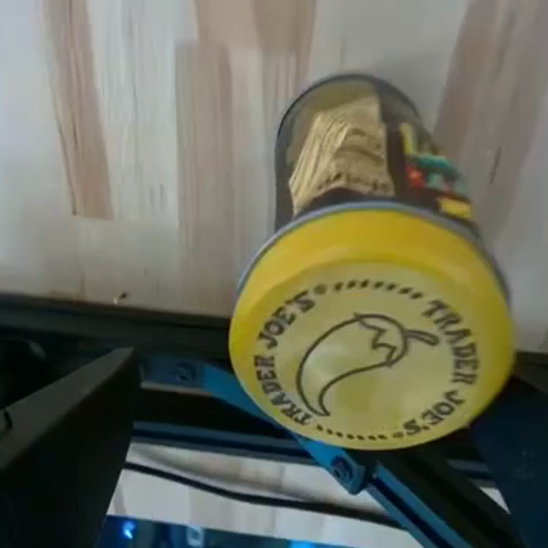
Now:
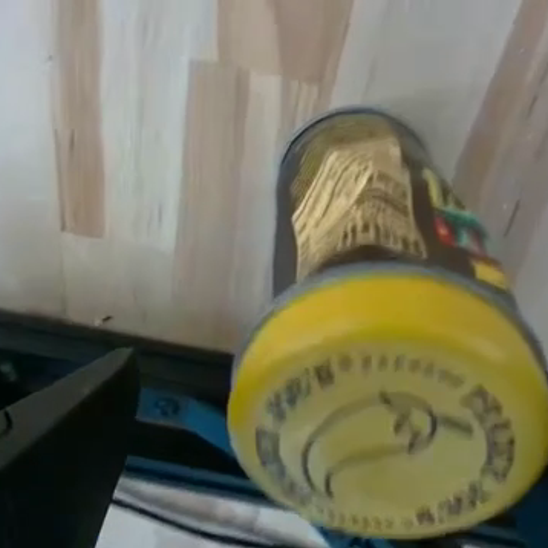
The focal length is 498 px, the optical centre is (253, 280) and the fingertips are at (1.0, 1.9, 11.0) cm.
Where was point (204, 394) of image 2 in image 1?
[217, 357]
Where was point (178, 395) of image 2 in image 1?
[193, 360]
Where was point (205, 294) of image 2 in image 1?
[212, 265]
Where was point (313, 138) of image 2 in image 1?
[303, 107]
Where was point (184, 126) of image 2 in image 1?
[175, 106]
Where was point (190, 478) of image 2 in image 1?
[216, 440]
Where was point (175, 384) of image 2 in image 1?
[190, 351]
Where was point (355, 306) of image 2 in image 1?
[328, 238]
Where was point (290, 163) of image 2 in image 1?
[284, 132]
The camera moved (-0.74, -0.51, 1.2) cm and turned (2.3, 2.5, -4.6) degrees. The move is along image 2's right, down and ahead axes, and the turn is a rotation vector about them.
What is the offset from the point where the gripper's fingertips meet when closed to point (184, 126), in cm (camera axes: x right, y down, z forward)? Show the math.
In image 1: (175, 106)
Lens distortion: small
With the camera's turn undone = (175, 106) rotated by (-2.3, -2.5, 4.6) degrees = (167, 120)
Parallax in x = 167 − 184 = -17 px
Pixels from centre = 167 − 253 = -86 px
Depth = (focal length × move right − pixels from centre × move ahead) ÷ parallax = (498 × (-0.74) − (-86) × 1.2) ÷ (-17) = (-368.52 − (-103.2)) ÷ (-17) = -265.32 ÷ (-17) = 15.6 cm
Right of the camera = (x − centre x) × depth ÷ focal length = (184 − 253) × 15.6 ÷ 498 = -2.2 cm
Down from the camera = (y − centre y) × depth ÷ focal length = (126 − 280) × 15.6 ÷ 498 = -4.8 cm
Offset = (right, down, depth) − fingertips = (-2.2, -4.8, 15.6) − (1.0, 1.9, 11.0) = (-3.2, -6.7, 4.6) cm
Between the fingers? no
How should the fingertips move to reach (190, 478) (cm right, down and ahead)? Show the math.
In image 1: (216, 440)
Lens distortion: small
With the camera's turn undone = (216, 440) rotated by (-2.3, -2.5, 4.6) degrees = (180, 459)
Parallax in y = 459 − 478 = -19 px
Pixels from centre = 459 − 280 = 179 px
Depth = (focal length × move down − pixels from centre × move ahead) ÷ parallax = (498 × (-0.51) − 179 × 1.2) ÷ (-19) = (-253.98 − 214.8) ÷ (-19) = -468.78 ÷ (-19) = 24.7 cm
Right of the camera = (x − centre x) × depth ÷ focal length = (190 − 253) × 24.7 ÷ 498 = -3.1 cm
Down from the camera = (y − centre y) × depth ÷ focal length = (478 − 280) × 24.7 ÷ 498 = 9.8 cm
Offset = (right, down, depth) − fingertips = (-3.1, 9.8, 24.7) − (1.0, 1.9, 11.0) = (-4.1, 7.9, 13.7) cm
Between the fingers? no
